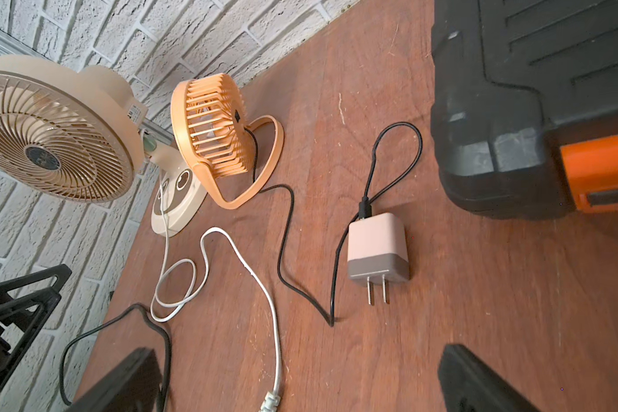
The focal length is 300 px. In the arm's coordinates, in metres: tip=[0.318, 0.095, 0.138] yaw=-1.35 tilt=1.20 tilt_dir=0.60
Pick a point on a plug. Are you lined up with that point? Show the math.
Plug: pixel (378, 260)
Where the gripper would land if it went straight down: (458, 385)
Error right in the picture ≈ -0.026 m
Error up in the picture ≈ 0.069 m
Picture right, in the arm's axes = (cos(yaw), sin(yaw)) = (cos(-1.35), sin(-1.35)) = (0.219, -0.976)
Picture up, in the arm's axes = (-sin(yaw), cos(yaw)) = (0.976, 0.219)
Move = error right * picture right + error up * picture up = -0.026 * (0.219, -0.976) + 0.069 * (0.976, 0.219) = (0.062, 0.040) m
New position = tip + move = (0.318, 0.095) + (0.062, 0.040) = (0.380, 0.135) m
Distance to move = sqrt(0.062^2 + 0.040^2) = 0.074 m
Lined up (within 0.02 m)? 0.074 >= 0.02, so no
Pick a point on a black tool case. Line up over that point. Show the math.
Black tool case: pixel (585, 42)
Where the gripper would land if it went straight down: (458, 385)
Error right in the picture ≈ 0.109 m
Error up in the picture ≈ 0.111 m
Picture right, in the arm's axes = (cos(yaw), sin(yaw)) = (cos(-1.35), sin(-1.35)) = (0.219, -0.976)
Picture up, in the arm's axes = (-sin(yaw), cos(yaw)) = (0.976, 0.219)
Move = error right * picture right + error up * picture up = 0.109 * (0.219, -0.976) + 0.111 * (0.976, 0.219) = (0.132, -0.082) m
New position = tip + move = (0.318, 0.095) + (0.132, -0.082) = (0.450, 0.013) m
Distance to move = sqrt(0.132^2 + (-0.082)^2) = 0.155 m
Already lined up (within 0.02 m)? 0.155 >= 0.02, so no
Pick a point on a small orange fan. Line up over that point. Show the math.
Small orange fan: pixel (206, 108)
Where the gripper would land if it went straight down: (458, 385)
Error right in the picture ≈ -0.179 m
Error up in the picture ≈ 0.263 m
Picture right, in the arm's axes = (cos(yaw), sin(yaw)) = (cos(-1.35), sin(-1.35)) = (0.219, -0.976)
Picture up, in the arm's axes = (-sin(yaw), cos(yaw)) = (0.976, 0.219)
Move = error right * picture right + error up * picture up = -0.179 * (0.219, -0.976) + 0.263 * (0.976, 0.219) = (0.217, 0.232) m
New position = tip + move = (0.318, 0.095) + (0.217, 0.232) = (0.535, 0.327) m
Distance to move = sqrt(0.217^2 + 0.232^2) = 0.318 m
Already lined up (within 0.02 m)? 0.318 >= 0.02, so no
